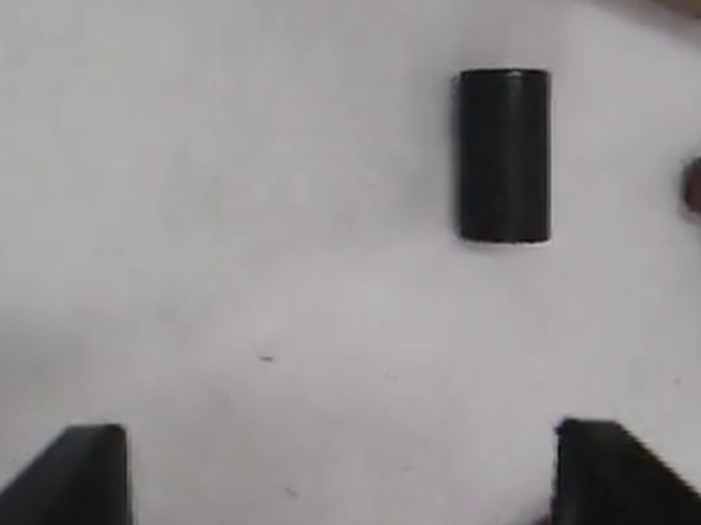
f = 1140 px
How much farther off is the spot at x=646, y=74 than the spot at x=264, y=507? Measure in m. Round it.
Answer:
0.04 meters
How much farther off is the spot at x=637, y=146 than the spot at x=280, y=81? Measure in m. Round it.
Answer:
0.04 meters
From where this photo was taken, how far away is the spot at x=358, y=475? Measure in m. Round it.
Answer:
0.22 meters
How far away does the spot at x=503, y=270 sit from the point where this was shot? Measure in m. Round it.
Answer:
0.24 meters
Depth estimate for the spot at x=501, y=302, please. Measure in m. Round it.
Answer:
0.24 meters
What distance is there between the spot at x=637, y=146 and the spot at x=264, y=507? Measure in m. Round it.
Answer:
0.11 meters
